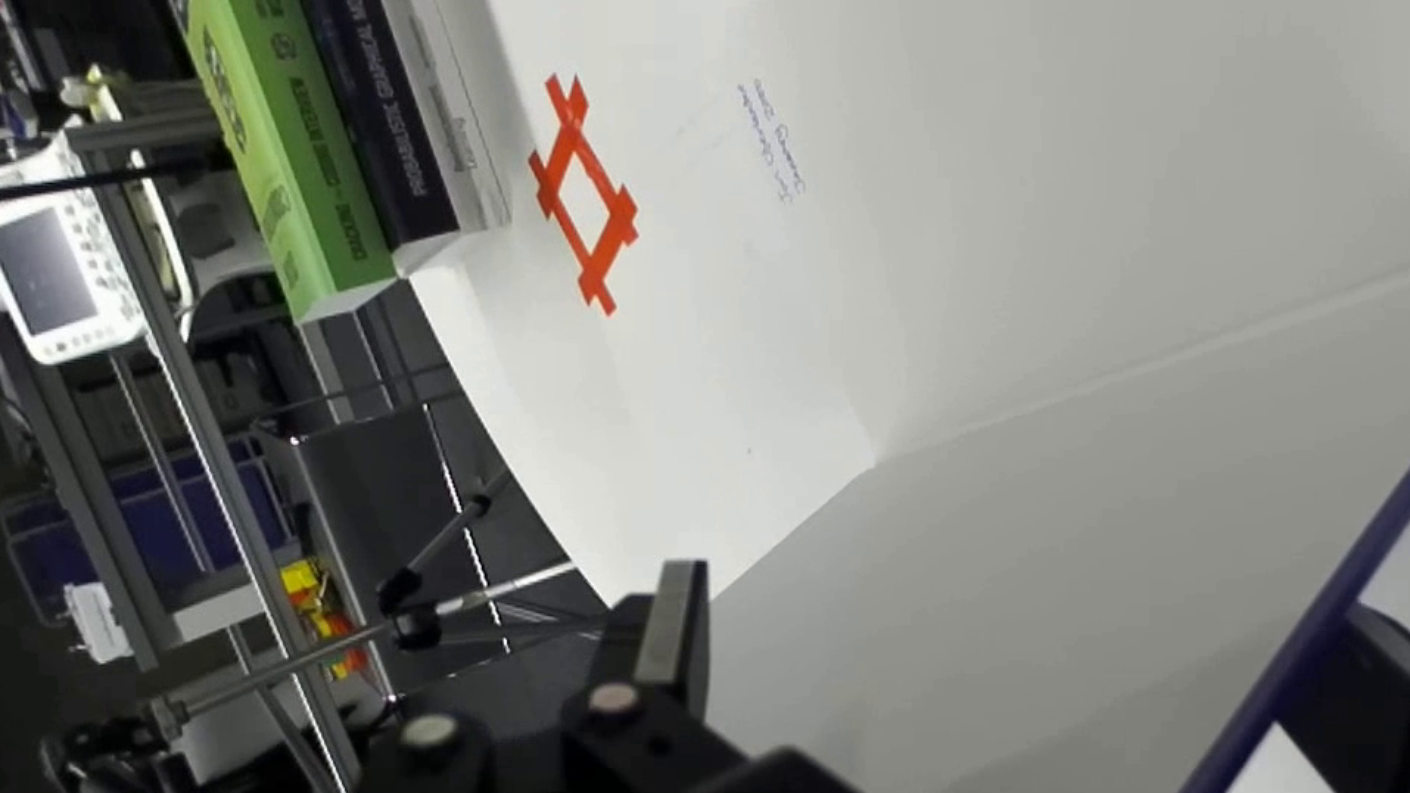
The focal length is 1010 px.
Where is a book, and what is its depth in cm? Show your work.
Pixel: (366, 25)
Edge pixels: (339, 106), (407, 82)
Size in the image = sqrt((407 - 339)^2 + (106 - 82)^2) = 72 px
Actual size: about 4.7 cm
Distance from the camera = focal length * actual size / size in the image = 1010 * 4.7 / 72 = 65.9 cm
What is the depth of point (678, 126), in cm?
50.0
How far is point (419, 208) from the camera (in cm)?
66.7
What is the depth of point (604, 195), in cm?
59.0
